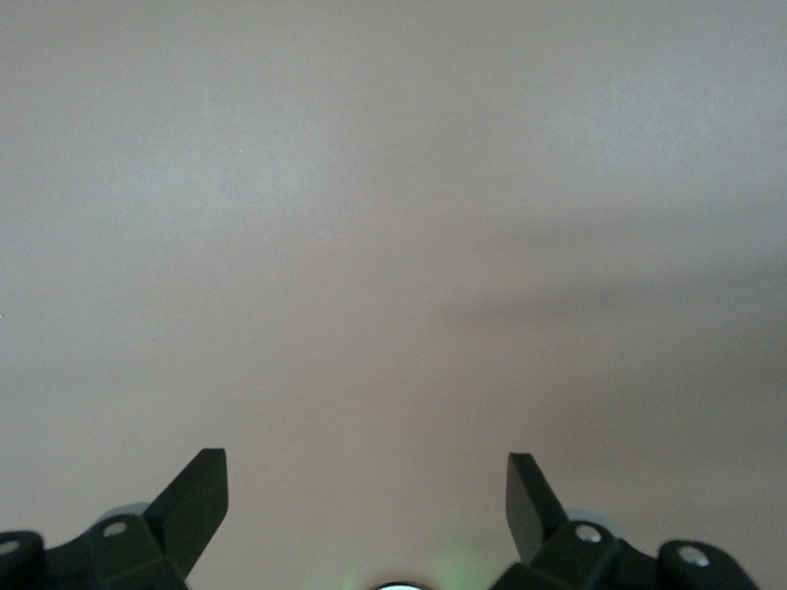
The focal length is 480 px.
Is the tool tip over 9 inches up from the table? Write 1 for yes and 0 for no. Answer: 1
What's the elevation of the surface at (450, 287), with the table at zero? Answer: 0.0 inches
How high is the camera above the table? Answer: 23.6 inches
